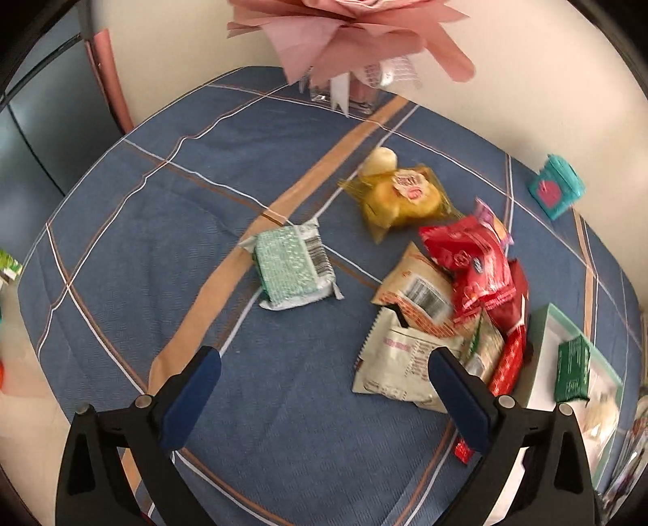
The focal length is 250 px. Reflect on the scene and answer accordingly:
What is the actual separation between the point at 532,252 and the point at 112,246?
1.668ft

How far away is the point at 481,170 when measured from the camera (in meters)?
0.288

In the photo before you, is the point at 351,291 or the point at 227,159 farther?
the point at 227,159

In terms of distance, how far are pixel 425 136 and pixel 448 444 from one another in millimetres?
389

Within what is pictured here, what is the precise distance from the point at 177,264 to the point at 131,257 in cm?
6.5

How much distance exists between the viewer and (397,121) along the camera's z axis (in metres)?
0.323

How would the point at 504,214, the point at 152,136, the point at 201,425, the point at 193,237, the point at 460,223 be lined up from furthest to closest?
the point at 152,136, the point at 504,214, the point at 193,237, the point at 460,223, the point at 201,425

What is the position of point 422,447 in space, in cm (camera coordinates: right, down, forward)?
(7.8, 13.3, 15.0)

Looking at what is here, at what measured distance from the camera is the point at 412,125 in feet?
1.055

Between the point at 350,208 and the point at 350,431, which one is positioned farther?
the point at 350,208

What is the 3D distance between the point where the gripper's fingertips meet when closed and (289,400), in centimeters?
6.7

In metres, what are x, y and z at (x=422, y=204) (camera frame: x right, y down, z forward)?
(0.091, -0.068, 0.208)

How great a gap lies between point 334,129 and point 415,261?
0.756 ft

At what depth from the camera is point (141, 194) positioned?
0.238 m

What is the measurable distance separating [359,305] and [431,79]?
433mm

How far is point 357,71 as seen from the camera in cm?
21.7

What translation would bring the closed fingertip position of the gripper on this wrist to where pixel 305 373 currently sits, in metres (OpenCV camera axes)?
(-0.012, 0.035, 0.042)

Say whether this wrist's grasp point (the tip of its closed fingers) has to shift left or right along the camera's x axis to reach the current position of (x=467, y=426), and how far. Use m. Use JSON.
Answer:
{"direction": "right", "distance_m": 0.050}

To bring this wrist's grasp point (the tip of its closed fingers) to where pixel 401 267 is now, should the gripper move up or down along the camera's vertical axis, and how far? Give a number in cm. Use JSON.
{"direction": "up", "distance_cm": 4.3}

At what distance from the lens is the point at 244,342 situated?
0.179 m

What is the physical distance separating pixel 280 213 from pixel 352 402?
0.176 meters

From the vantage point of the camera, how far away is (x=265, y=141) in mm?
279

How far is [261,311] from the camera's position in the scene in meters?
0.190

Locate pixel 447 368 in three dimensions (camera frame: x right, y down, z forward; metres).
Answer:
(0.049, 0.036, 0.085)

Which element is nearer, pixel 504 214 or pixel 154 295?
pixel 154 295

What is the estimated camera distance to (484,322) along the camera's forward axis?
5.88 inches

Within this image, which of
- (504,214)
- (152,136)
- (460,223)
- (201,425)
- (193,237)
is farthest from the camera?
(152,136)
